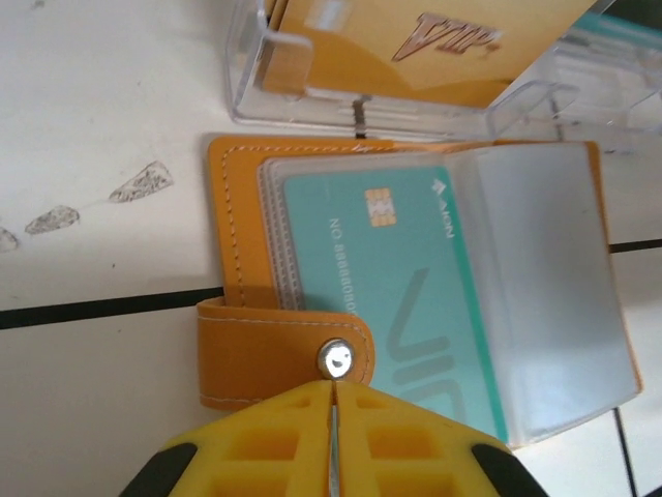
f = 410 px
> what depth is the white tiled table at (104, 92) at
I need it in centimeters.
roughly 10.0 centimeters
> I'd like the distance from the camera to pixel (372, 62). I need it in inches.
roughly 4.5 inches
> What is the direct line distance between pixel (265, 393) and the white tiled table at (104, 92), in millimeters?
roughly 82 millimeters
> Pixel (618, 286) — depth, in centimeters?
roughly 17.5 centimeters
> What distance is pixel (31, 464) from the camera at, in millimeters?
roughly 82 millimeters
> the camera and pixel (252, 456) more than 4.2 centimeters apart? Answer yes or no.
yes
